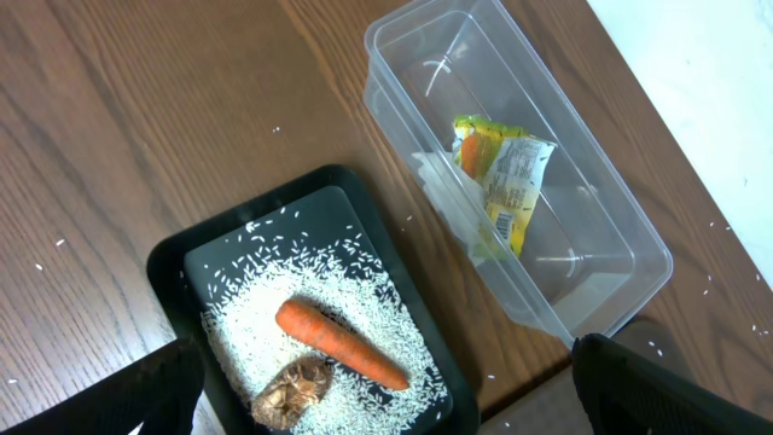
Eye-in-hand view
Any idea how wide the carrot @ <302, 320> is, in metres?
around 0.025 meters
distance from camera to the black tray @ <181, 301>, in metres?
around 0.334 meters
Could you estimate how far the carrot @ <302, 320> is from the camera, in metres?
around 0.331 meters
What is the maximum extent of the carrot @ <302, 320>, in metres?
around 0.128 meters
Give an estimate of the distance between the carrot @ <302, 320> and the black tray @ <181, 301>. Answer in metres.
around 0.106 meters
